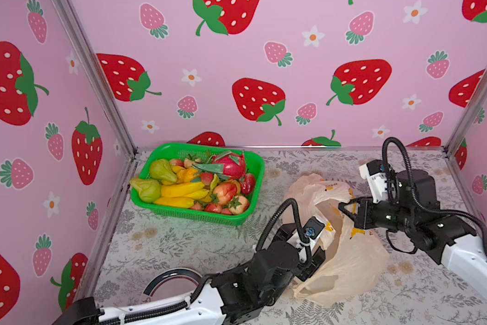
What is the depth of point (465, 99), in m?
1.12
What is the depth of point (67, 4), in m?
0.85
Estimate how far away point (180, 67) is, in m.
1.03
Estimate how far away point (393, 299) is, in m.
0.89
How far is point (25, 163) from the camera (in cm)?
74.4
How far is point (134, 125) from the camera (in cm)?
118.2
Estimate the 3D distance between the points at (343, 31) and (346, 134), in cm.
39.2
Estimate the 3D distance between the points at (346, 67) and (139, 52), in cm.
61.7
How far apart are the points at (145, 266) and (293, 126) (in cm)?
66.7
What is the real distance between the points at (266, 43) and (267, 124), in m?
0.29
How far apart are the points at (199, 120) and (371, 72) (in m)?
0.60
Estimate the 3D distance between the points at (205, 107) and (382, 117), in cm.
62.0
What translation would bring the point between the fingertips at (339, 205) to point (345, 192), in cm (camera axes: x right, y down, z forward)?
0.7, -3.2, -3.8
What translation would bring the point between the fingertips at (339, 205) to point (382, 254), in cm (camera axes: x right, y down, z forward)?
11.3, 12.2, 2.9
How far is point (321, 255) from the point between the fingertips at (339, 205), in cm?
16.9
